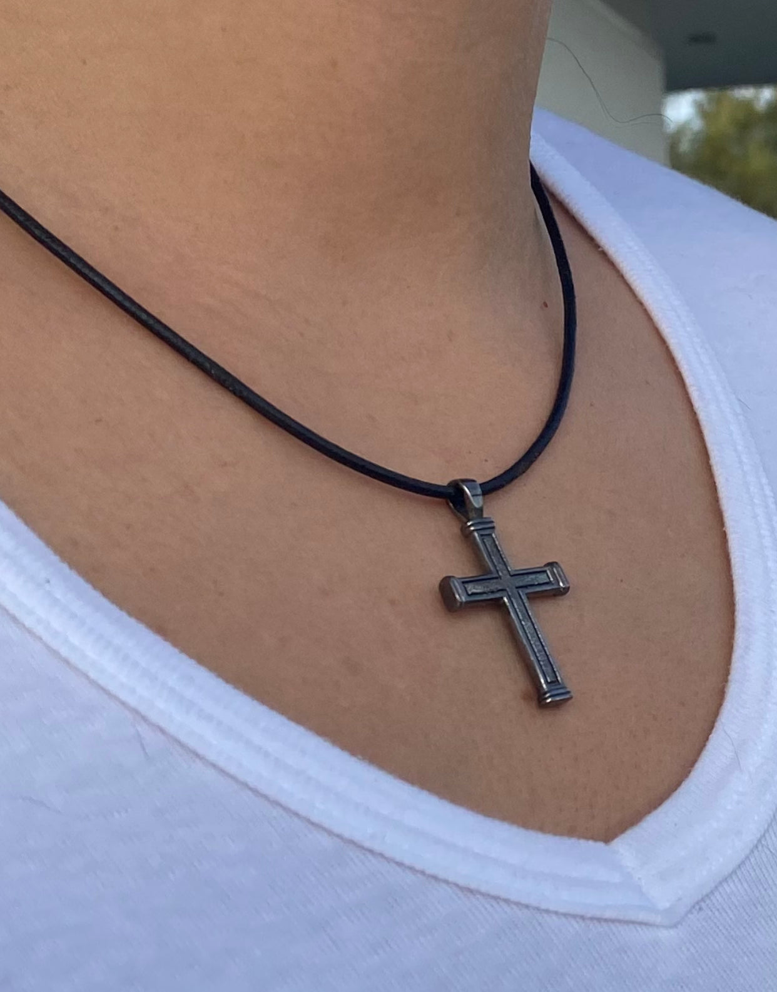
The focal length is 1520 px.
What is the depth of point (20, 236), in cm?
25.1
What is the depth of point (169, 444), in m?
0.24
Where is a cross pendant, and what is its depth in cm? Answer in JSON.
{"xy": [507, 590], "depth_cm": 25.1}
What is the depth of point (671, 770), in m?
0.25
